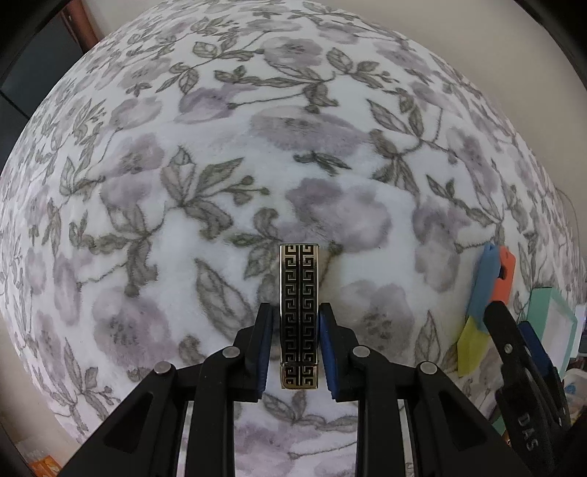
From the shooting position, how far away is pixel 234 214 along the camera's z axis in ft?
0.43

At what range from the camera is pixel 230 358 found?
72 mm

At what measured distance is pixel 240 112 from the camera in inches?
5.63

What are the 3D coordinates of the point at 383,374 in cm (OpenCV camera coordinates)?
(3.0, 4.1, 6.2)

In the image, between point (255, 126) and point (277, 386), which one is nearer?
point (277, 386)

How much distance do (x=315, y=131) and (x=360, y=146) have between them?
0.107 feet

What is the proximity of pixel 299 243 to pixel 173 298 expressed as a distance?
3.34 inches

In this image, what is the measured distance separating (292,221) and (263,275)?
0.119 feet

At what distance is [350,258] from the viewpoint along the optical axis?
0.437 feet

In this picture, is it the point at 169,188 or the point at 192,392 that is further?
the point at 169,188

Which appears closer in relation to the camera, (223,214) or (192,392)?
(192,392)

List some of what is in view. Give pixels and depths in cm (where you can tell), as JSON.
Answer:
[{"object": "black-and-gold patterned bar", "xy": [299, 294], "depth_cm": 11.5}, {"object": "floral blanket", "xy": [220, 147], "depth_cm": 13.7}, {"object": "toy knife", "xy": [486, 294]}]

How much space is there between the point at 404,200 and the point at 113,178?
0.727 feet

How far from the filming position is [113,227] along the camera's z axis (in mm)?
126

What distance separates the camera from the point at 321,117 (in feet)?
0.48

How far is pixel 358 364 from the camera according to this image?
0.07 meters

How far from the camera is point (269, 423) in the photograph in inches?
4.56

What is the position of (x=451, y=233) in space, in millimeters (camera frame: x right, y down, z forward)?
(122, -14, 140)
